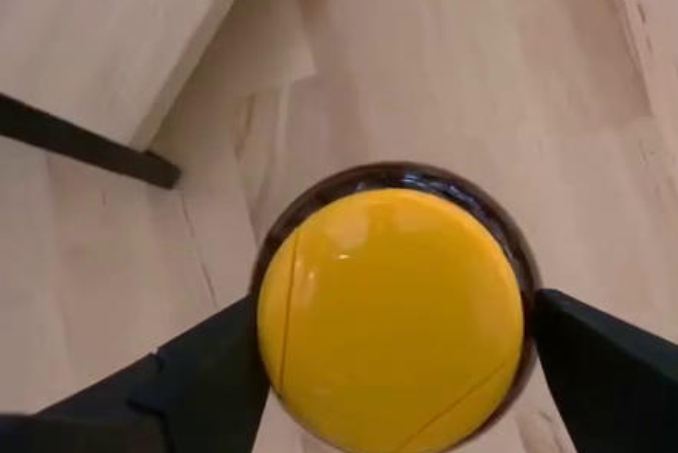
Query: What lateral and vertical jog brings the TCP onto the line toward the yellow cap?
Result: 0.6 cm to the left and 1.5 cm up, then it's aligned.
